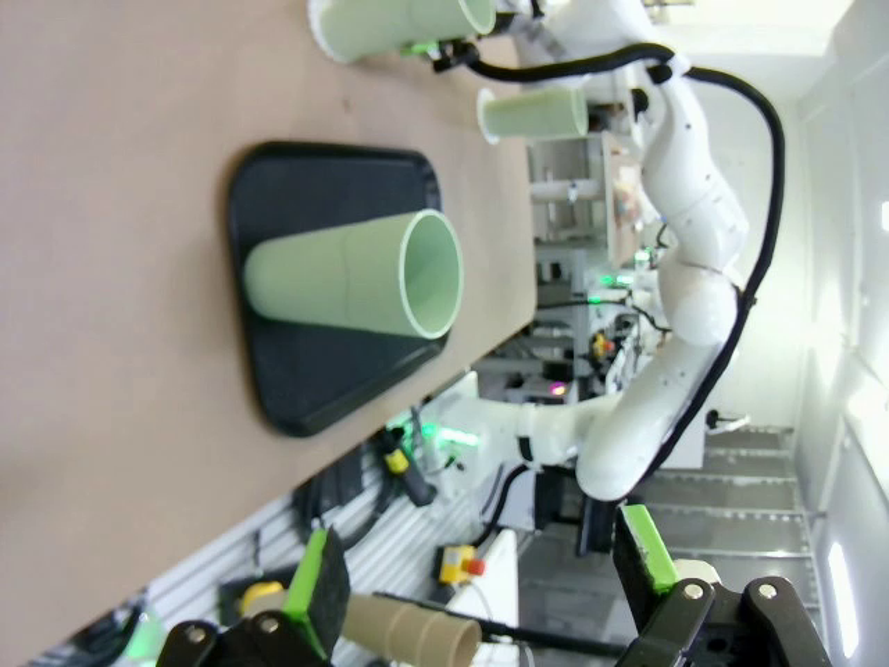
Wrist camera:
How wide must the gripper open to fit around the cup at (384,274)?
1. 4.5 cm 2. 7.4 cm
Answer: 2. 7.4 cm
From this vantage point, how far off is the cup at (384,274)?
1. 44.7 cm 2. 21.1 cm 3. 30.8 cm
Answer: 3. 30.8 cm
